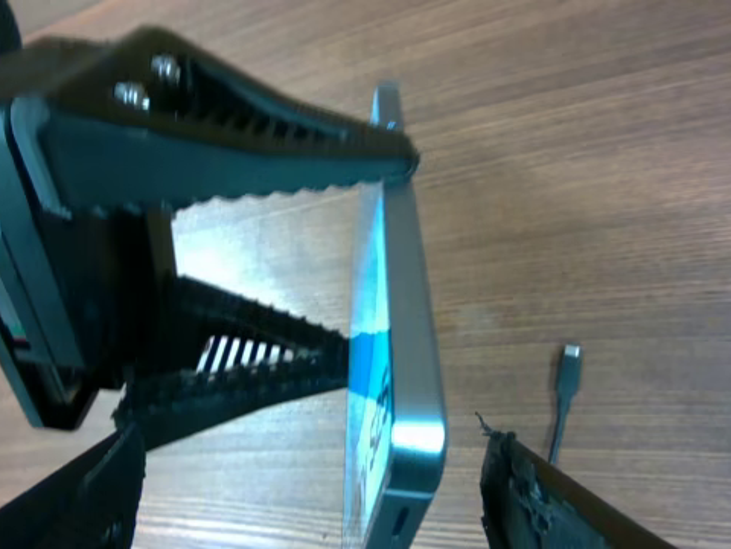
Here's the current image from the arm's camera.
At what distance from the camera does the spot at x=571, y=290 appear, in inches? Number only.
13.0
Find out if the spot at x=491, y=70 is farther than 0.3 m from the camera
Yes.
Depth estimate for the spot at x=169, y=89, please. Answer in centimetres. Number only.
11.4
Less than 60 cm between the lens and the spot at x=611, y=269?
Yes.
